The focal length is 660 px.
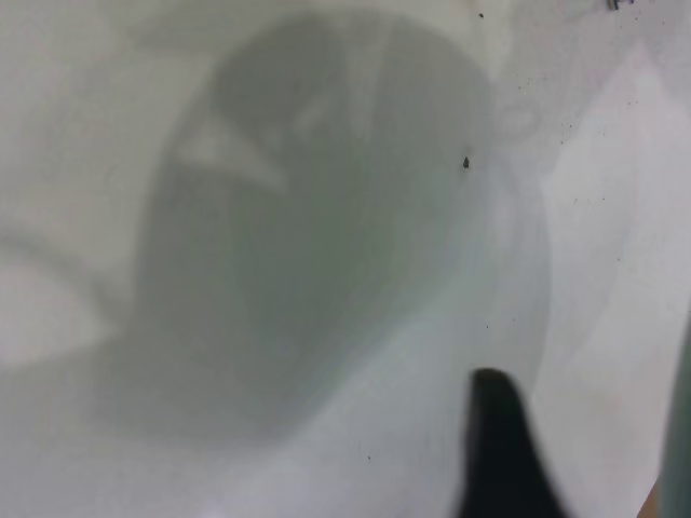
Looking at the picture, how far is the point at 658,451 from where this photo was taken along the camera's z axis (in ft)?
1.271

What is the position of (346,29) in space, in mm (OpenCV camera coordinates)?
(-2, -85, 238)

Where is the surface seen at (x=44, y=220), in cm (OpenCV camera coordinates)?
(-7.9, -1.2, 17.1)

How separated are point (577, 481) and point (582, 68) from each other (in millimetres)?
207

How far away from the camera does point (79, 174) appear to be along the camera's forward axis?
0.582 ft

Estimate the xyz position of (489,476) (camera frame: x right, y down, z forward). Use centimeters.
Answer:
(1.9, 2.9, 9.1)

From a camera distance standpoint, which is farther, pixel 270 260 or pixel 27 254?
pixel 270 260

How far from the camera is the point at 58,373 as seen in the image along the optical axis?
173mm

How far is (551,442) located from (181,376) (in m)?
0.194

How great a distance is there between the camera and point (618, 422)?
0.355 m

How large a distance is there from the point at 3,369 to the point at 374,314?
0.401ft

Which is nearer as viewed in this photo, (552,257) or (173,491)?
(173,491)

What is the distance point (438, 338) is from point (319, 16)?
0.129 metres

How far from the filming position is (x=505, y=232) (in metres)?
0.293

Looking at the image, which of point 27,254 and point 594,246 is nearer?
point 27,254

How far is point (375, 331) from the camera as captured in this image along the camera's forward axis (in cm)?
24.2

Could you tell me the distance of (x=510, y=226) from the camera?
0.296 m

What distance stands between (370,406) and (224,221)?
0.287 ft

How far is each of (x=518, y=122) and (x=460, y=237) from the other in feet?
0.222

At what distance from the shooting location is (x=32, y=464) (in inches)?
6.61

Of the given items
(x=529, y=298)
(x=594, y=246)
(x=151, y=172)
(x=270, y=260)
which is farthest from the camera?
(x=594, y=246)

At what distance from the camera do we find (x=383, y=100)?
248 millimetres

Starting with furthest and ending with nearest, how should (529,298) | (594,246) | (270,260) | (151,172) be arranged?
(594,246) → (529,298) → (270,260) → (151,172)
